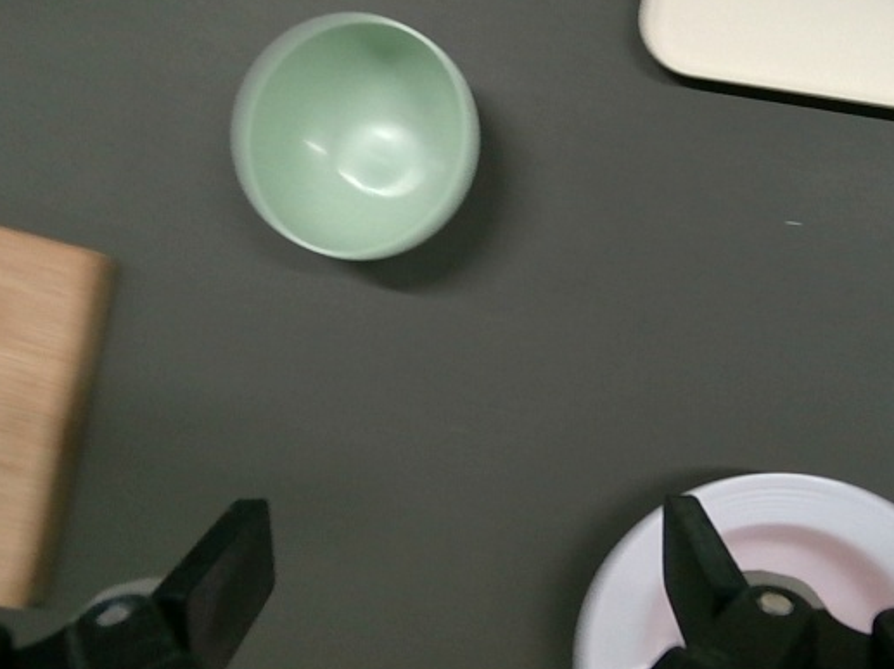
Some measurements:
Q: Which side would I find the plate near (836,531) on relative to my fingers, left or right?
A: right
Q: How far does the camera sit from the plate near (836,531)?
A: approx. 371 mm
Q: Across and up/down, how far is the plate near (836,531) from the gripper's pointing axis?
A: right 191 mm, down 92 mm
